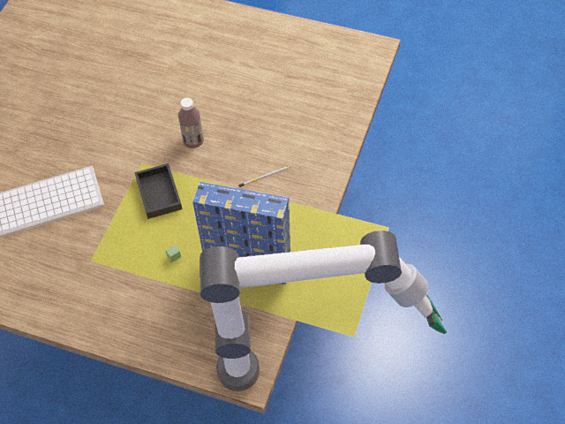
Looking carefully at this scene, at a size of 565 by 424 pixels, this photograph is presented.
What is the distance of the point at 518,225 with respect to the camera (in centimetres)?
293.2

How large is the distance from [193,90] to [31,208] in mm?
556

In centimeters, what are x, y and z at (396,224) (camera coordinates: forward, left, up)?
(294.7, -38.3, -4.3)

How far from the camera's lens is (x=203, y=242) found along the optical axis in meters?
2.013

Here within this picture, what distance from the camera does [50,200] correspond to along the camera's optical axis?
2.222 metres

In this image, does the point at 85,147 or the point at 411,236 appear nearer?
the point at 85,147

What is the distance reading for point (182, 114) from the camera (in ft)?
7.324

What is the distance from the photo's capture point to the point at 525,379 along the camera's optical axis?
2.630 m

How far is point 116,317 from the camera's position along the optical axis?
2.052m

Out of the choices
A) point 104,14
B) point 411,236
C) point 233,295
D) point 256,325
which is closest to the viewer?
point 233,295

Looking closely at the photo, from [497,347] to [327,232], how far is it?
83.8cm

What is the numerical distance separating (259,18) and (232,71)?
22.1 cm

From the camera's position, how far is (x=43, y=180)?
2262mm

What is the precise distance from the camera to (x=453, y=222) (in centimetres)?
294.7

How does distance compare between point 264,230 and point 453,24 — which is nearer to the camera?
point 264,230

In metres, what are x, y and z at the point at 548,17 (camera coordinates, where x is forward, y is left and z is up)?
(3.469, -1.050, 0.768)

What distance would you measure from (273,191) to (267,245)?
12.31 inches
